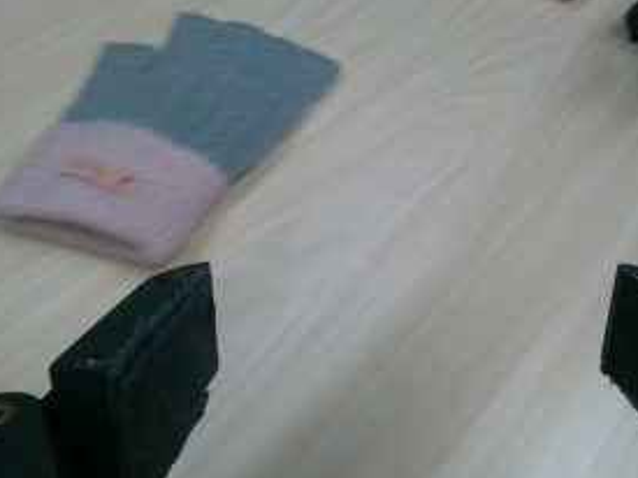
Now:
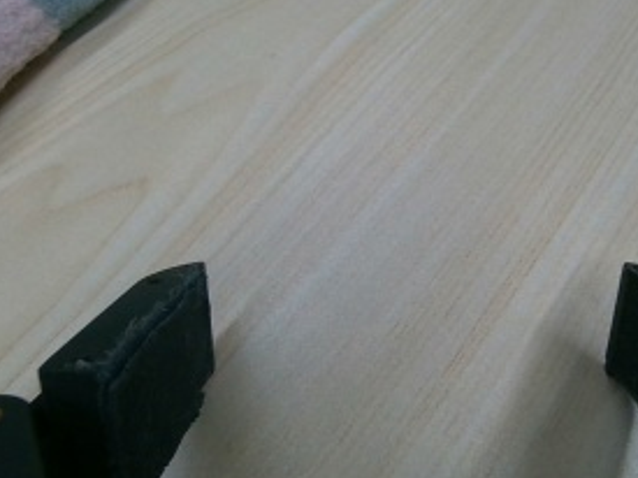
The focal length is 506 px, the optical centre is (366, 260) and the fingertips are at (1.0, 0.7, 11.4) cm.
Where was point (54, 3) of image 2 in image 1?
[227, 166]
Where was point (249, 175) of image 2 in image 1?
[346, 301]
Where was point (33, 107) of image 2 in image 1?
[211, 234]
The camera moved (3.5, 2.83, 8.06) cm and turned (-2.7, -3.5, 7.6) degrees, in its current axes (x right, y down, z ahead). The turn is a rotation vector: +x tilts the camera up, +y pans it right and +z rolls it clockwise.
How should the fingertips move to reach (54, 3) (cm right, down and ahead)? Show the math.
Same point in image 1: (227, 166)
Lens distortion: small
Corrected for the turn = (227, 166) rotated by (2.7, 3.5, -7.6) degrees = (246, 160)
Disparity in x = 246 − 54 = 192 px
Pixels from centre = 246 − 366 = -120 px
Depth = (focal length × move right − pixels from centre × move ahead) ÷ disparity = (506 × 3.5 − (-120) × 8.06) ÷ 192 = (1771 − (-967.2)) ÷ 192 = 2738.2 ÷ 192 = 14.3 cm
Right of the camera ≈ -8.9 cm
Down from the camera ≈ -7.4 cm
From the fingertips = (right, down, depth) − fingertips = (-8.9, -7.4, 14.3) − (1.0, 0.7, 11.4) = (-9.9, -8.1, 2.9) cm
If I closed now, would that point be between the fingertips? no
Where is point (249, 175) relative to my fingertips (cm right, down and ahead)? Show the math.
Same point in image 1: (346, 301)
Lens distortion: small
Corrected for the turn = (346, 301) rotated by (2.7, 3.5, -7.6) degrees = (381, 277)
Disparity in x = 381 − 249 = 132 px
Pixels from centre = 381 − 366 = 15 px
Depth = (focal length × move right − pixels from centre × move ahead) ÷ disparity = (506 × 3.5 − 15 × 8.06) ÷ 132 = (1771 − 120.9) ÷ 132 = 1650.1 ÷ 132 = 12.5 cm
Right of the camera = (x − centre x) × depth ÷ focal length = (249 − 366) × 12.5 ÷ 506 = -2.9 cm
Down from the camera = (y − centre y) × depth ÷ focal length = (175 − 260) × 12.5 ÷ 506 = -2.1 cm
From the fingertips = (right, down, depth) − fingertips = (-2.9, -2.1, 12.5) − (1.0, 0.7, 11.4) = (-3.9, -2.8, 1.1) cm
If I closed now, would that point be between the fingertips? no
